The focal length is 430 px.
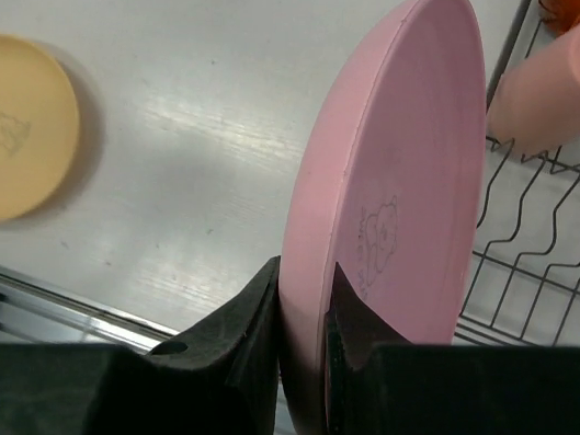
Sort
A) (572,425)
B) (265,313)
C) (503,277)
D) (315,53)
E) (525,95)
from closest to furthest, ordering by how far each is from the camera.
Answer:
(572,425) → (265,313) → (525,95) → (503,277) → (315,53)

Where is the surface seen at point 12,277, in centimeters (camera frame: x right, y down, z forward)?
(-30.0, 6.5, 48.4)

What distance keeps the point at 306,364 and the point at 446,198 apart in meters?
0.163

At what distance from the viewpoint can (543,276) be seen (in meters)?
0.410

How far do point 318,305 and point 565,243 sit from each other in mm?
409

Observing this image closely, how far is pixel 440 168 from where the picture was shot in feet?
0.722

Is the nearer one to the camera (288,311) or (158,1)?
(288,311)

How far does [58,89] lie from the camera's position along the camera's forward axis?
47.5cm

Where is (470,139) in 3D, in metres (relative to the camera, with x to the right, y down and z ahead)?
(0.098, -0.042, 0.226)

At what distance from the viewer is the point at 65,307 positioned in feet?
1.556

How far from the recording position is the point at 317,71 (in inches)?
17.75

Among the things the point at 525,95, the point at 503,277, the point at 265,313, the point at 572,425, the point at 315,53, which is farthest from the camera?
the point at 315,53

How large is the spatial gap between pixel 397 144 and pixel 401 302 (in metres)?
0.082

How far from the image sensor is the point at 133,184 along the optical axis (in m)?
0.472

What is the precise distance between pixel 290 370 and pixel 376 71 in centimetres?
7.8

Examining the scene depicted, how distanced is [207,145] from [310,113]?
11.4 cm

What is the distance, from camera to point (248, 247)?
0.453m

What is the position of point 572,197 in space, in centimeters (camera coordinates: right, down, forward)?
(28.3, -2.0, 41.0)

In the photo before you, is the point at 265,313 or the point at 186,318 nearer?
the point at 265,313

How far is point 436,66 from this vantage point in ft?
0.591

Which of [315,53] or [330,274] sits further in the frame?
[315,53]

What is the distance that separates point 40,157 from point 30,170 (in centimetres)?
1.8

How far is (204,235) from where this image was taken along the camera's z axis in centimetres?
46.0
